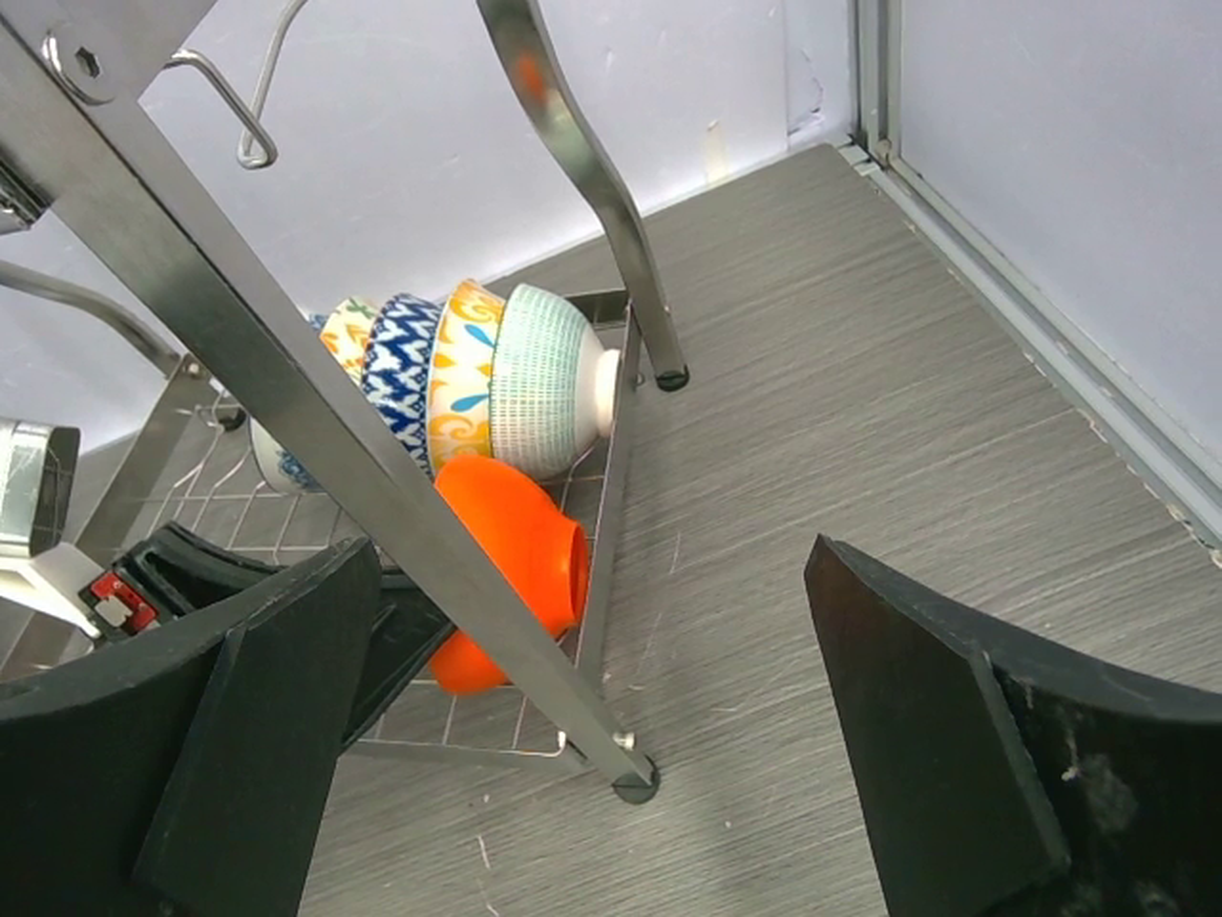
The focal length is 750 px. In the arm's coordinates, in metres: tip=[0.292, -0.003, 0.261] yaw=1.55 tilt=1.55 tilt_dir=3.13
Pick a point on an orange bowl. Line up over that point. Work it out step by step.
Orange bowl: at (537, 545)
Where the gripper would land: (764, 836)
Gap right in the picture ≈ -0.068 m
Gap up in the picture ≈ 0.097 m
Picture right, in the arm's axes = (cos(yaw), sin(yaw)) = (cos(1.55), sin(1.55)) = (0.021, 1.000)
Picture up, in the arm's axes = (-sin(yaw), cos(yaw)) = (-1.000, 0.021)
Move = gap right × picture right + gap up × picture up = -0.068 × (0.021, 1.000) + 0.097 × (-1.000, 0.021) = (-0.098, -0.066) m
Goal = tip + move = (0.292, -0.003) + (-0.098, -0.066) = (0.194, -0.069) m
Length of the move = √((-0.098)² + (-0.066)²) = 0.118 m
Lined up to begin with (within 0.02 m)? 0.118 ≥ 0.02, so no
